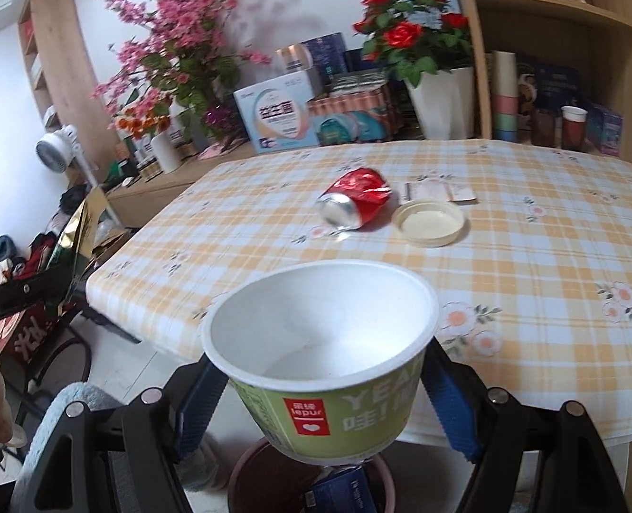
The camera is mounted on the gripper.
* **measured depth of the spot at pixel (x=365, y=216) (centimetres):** 36
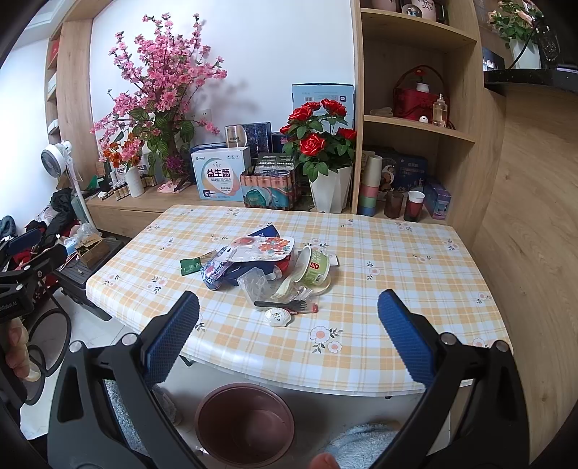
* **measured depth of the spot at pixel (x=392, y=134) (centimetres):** 88
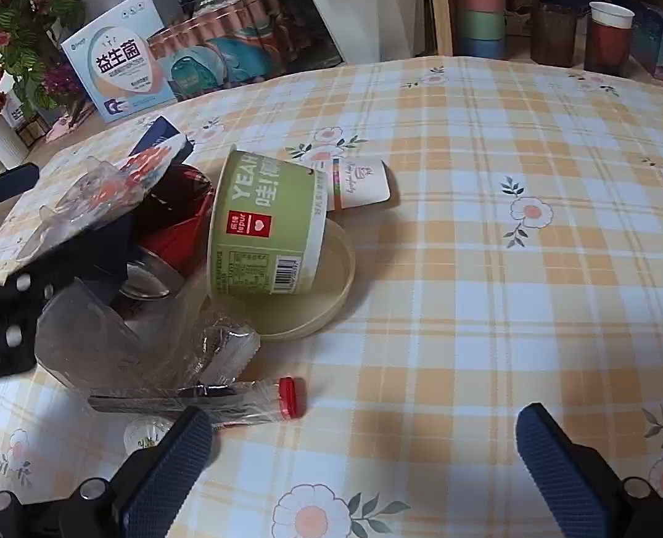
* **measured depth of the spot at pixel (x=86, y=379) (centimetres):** 19
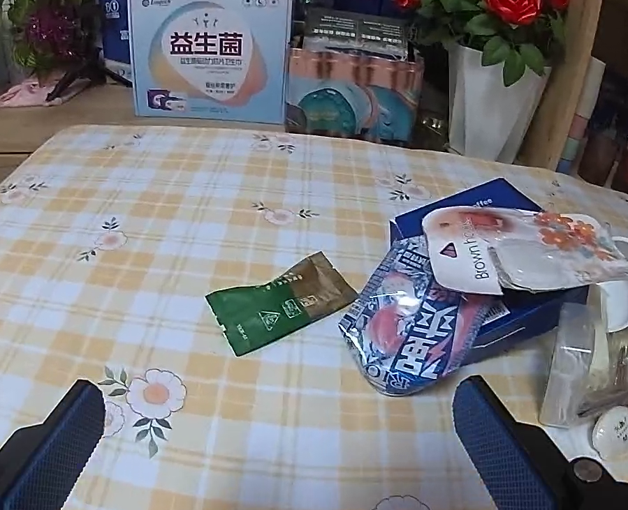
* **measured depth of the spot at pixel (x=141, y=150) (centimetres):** 53
